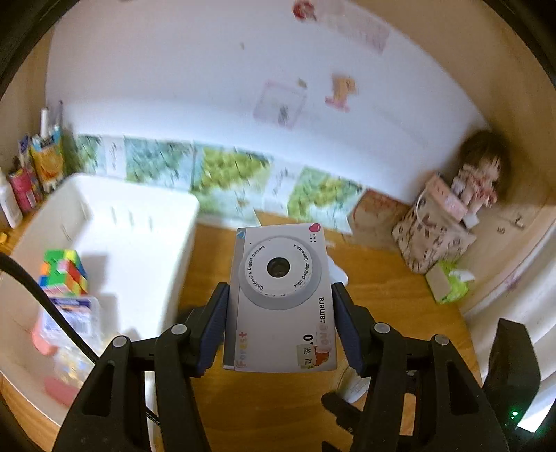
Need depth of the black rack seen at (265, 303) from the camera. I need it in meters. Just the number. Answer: Not in the image.
